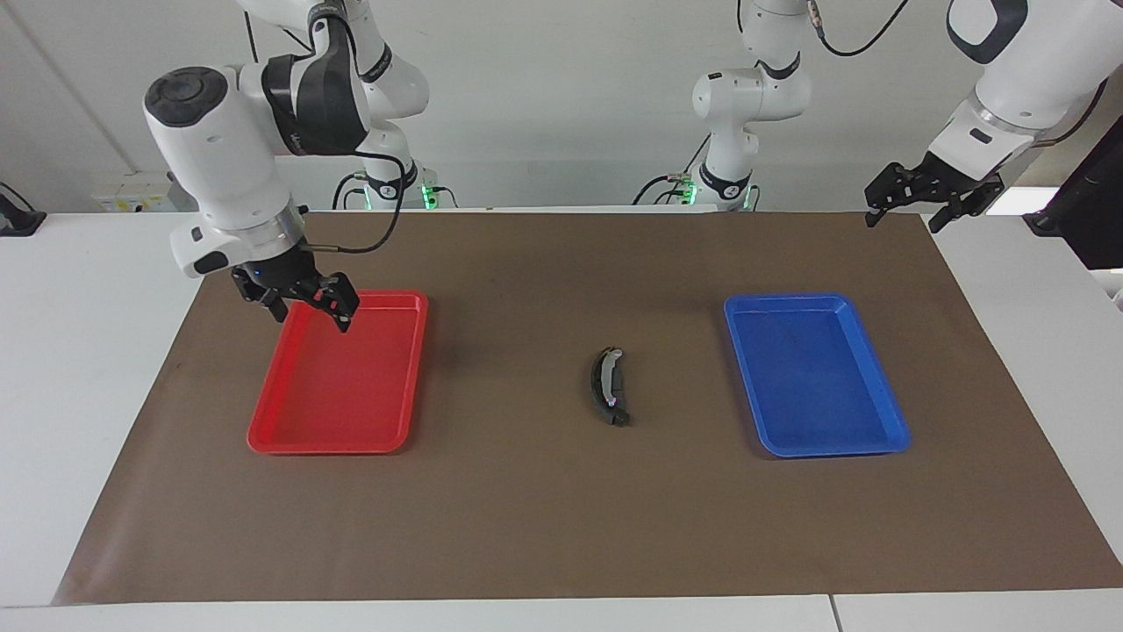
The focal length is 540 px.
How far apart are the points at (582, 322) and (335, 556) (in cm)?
58.1
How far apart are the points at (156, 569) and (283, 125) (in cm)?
69.4
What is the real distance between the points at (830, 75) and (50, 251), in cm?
209.5
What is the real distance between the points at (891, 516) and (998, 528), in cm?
17.0
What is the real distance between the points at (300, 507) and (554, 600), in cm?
42.2
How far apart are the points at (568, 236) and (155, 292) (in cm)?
85.5
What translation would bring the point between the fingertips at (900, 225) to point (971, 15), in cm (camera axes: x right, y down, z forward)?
-5.2, -18.5, -20.1
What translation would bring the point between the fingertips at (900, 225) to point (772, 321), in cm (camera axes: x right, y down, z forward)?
-6.0, 14.0, 31.0
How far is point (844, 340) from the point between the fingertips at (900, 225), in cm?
34.6
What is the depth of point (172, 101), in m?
0.46
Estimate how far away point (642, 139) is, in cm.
184.5
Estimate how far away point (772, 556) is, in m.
0.82
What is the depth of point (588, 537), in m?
0.84
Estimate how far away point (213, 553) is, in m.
0.81
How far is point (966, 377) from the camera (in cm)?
101.8
